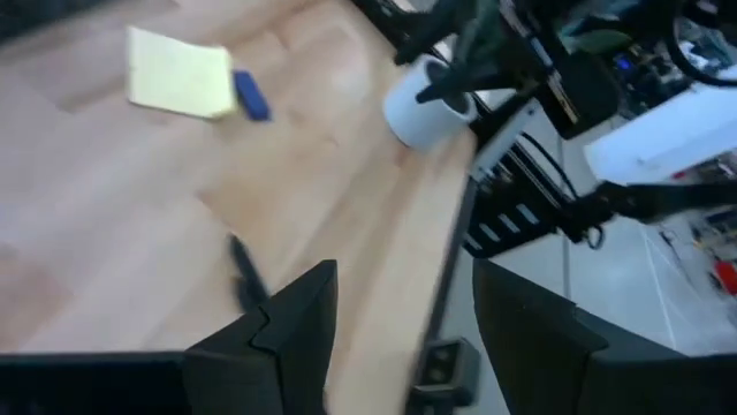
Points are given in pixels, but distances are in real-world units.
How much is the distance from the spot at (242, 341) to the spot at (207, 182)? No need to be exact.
Roughly 245 mm
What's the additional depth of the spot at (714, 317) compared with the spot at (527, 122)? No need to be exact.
Roughly 3253 mm
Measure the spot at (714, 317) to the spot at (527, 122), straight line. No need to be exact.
Roughly 4796 mm
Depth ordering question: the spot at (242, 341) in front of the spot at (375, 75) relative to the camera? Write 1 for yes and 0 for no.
1
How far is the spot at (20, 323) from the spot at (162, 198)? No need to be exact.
Roughly 100 mm
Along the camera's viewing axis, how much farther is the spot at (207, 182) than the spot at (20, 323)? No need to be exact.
Roughly 97 mm
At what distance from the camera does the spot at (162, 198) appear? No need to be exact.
Roughly 252 mm
